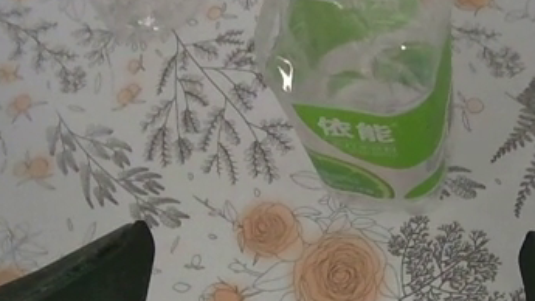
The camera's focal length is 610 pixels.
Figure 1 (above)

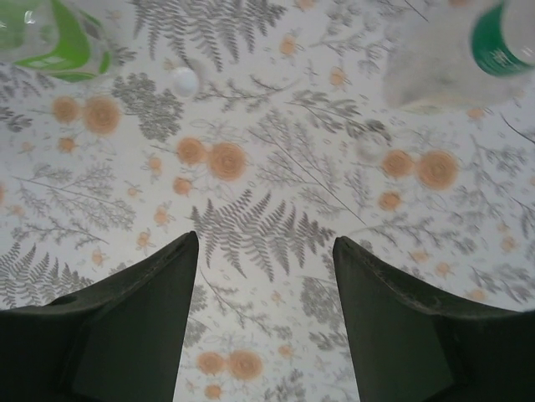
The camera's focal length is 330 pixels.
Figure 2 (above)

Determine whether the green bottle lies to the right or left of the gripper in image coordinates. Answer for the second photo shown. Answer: left
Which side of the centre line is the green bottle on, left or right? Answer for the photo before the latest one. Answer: right
